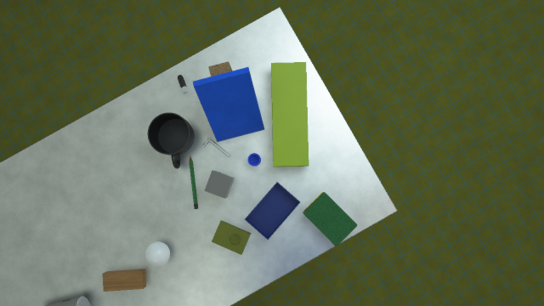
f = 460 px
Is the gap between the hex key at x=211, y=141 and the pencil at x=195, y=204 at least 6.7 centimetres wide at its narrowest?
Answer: Nope
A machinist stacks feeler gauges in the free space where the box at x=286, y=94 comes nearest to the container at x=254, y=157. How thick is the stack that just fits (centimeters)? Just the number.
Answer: 3.0
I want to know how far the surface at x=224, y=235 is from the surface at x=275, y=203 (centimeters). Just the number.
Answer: 14.6
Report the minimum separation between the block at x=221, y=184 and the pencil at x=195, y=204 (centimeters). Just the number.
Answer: 2.7
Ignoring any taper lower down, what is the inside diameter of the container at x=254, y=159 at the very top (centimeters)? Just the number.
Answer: 2.5
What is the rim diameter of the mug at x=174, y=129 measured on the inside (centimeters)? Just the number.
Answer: 9.3
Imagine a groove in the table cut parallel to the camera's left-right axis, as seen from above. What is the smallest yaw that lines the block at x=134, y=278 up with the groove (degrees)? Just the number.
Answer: 4
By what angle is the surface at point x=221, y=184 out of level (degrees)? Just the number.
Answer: 0
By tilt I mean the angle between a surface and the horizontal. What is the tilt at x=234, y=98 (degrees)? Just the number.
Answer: 60
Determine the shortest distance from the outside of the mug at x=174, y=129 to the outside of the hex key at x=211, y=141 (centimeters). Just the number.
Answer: 2.3
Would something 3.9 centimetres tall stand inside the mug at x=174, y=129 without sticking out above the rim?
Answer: Yep
